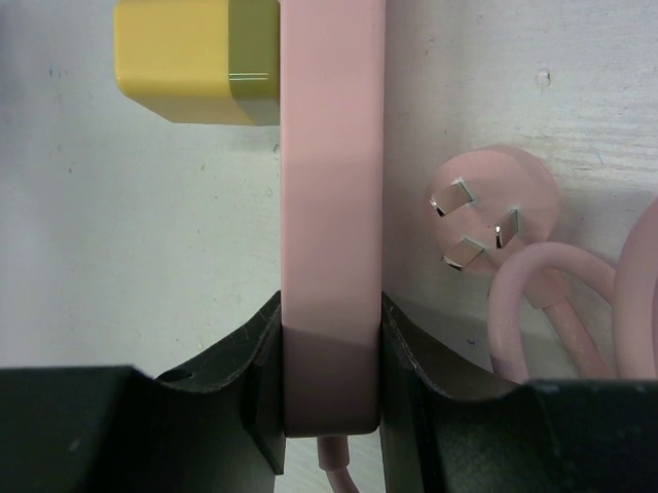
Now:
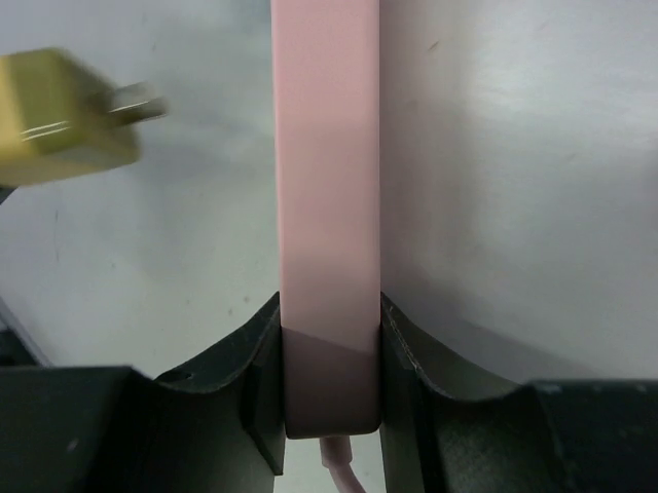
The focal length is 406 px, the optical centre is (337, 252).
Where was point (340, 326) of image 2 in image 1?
moved
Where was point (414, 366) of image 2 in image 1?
on the gripper
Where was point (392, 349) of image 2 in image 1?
on the gripper
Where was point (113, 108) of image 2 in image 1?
moved
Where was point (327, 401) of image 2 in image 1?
moved
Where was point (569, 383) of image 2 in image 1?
on the gripper
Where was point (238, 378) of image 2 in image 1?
on the gripper
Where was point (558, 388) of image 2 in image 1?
on the gripper
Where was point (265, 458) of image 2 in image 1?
on the gripper
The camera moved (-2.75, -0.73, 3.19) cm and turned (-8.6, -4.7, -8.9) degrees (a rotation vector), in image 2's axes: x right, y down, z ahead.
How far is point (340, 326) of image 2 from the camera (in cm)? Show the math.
In image 1: it moved, so can't triangulate
Estimated depth ≈ 10.9 cm
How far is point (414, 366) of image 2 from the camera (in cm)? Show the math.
In image 1: it moves with the camera, so can't triangulate
Estimated depth ≈ 8.1 cm
